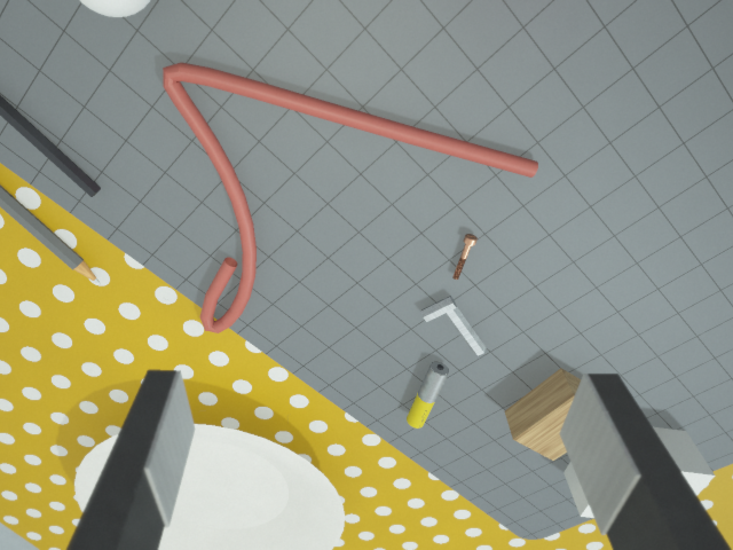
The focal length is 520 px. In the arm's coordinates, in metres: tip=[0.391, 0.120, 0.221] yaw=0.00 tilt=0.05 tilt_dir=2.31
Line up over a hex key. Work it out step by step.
Hex key: pixel (456, 321)
Where the gripper would land: (367, 184)
Gap right in the picture ≈ 0.046 m
Gap up in the picture ≈ -0.070 m
Picture right, in the arm's axes = (cos(yaw), sin(yaw)) = (cos(0.00), sin(0.00)) = (1.000, 0.000)
Picture up, in the arm's axes = (-sin(yaw), cos(yaw)) = (0.000, 1.000)
Move = gap right × picture right + gap up × picture up = 0.046 × (1.000, 0.000) + (-0.070) × (0.000, 1.000) = (0.046, -0.070) m
Target = tip + move = (0.391, 0.120) + (0.046, -0.070) = (0.437, 0.050) m
Length of the move = √(0.046² + (-0.070)²) = 0.084 m
Lined up before the move (within 0.02 m)? 0.084 ≥ 0.02, so no
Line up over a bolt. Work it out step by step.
Bolt: pixel (469, 243)
Where the gripper would land: (367, 184)
Gap right in the picture ≈ 0.046 m
Gap up in the picture ≈ -0.025 m
Picture right, in the arm's axes = (cos(yaw), sin(yaw)) = (cos(0.00), sin(0.00)) = (1.000, 0.000)
Picture up, in the arm's axes = (-sin(yaw), cos(yaw)) = (0.000, 1.000)
Move = gap right × picture right + gap up × picture up = 0.046 × (1.000, 0.000) + (-0.025) × (0.000, 1.000) = (0.046, -0.025) m
Target = tip + move = (0.391, 0.120) + (0.046, -0.025) = (0.437, 0.095) m
Length of the move = √(0.046² + (-0.025)²) = 0.052 m
Lined up before the move (within 0.02 m)? 0.052 ≥ 0.02, so no
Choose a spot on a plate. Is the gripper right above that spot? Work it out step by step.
Plate: pixel (239, 495)
Where the gripper would land: (367, 184)
Gap right in the picture ≈ -0.079 m
Gap up in the picture ≈ -0.230 m
Picture right, in the arm's axes = (cos(yaw), sin(yaw)) = (cos(0.00), sin(0.00)) = (1.000, 0.000)
Picture up, in the arm's axes = (-sin(yaw), cos(yaw)) = (0.000, 1.000)
Move = gap right × picture right + gap up × picture up = -0.079 × (1.000, 0.000) + (-0.230) × (0.000, 1.000) = (-0.079, -0.230) m
Target = tip + move = (0.391, 0.120) + (-0.079, -0.230) = (0.312, -0.110) m
Length of the move = √((-0.079)² + (-0.230)²) = 0.243 m
Lined up (within 0.02 m)? 0.243 ≥ 0.02, so no
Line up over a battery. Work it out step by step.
Battery: pixel (427, 394)
Where the gripper would land: (367, 184)
Gap right in the picture ≈ 0.037 m
Gap up in the picture ≈ -0.118 m
Picture right, in the arm's axes = (cos(yaw), sin(yaw)) = (cos(0.00), sin(0.00)) = (1.000, 0.000)
Picture up, in the arm's axes = (-sin(yaw), cos(yaw)) = (0.000, 1.000)
Move = gap right × picture right + gap up × picture up = 0.037 × (1.000, 0.000) + (-0.118) × (0.000, 1.000) = (0.037, -0.118) m
Target = tip + move = (0.391, 0.120) + (0.037, -0.118) = (0.428, 0.002) m
Length of the move = √(0.037² + (-0.118)²) = 0.124 m
Lined up before the move (within 0.02 m)? 0.124 ≥ 0.02, so no
